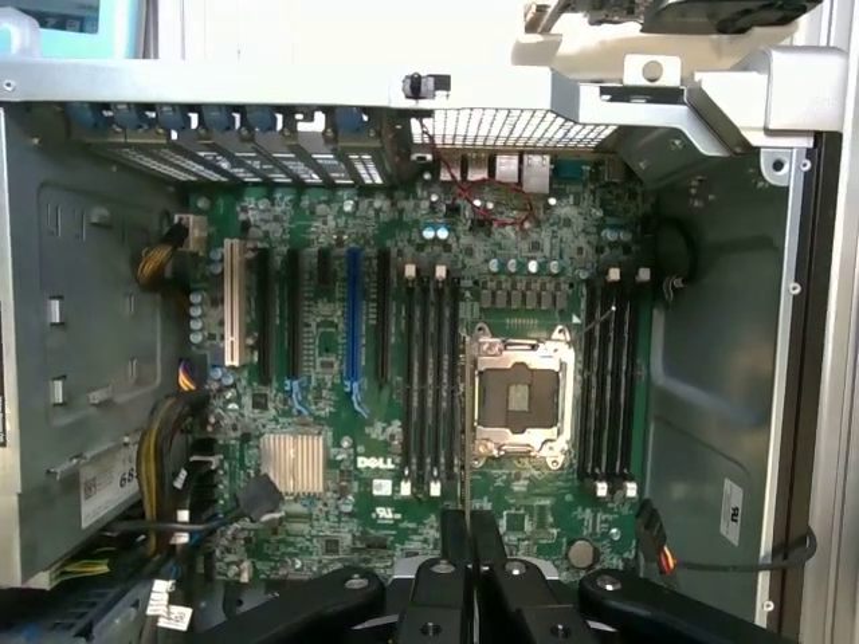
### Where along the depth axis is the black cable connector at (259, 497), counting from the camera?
Depth: 320 mm.

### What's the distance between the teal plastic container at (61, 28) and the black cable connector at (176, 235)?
That's roughly 170 mm.

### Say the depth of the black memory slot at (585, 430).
376 mm or so.

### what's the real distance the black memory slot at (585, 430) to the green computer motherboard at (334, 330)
I'd say 192 mm.

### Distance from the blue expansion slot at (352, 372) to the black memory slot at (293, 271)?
It comes to 81 mm.

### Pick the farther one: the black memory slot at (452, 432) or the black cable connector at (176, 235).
It would be the black memory slot.

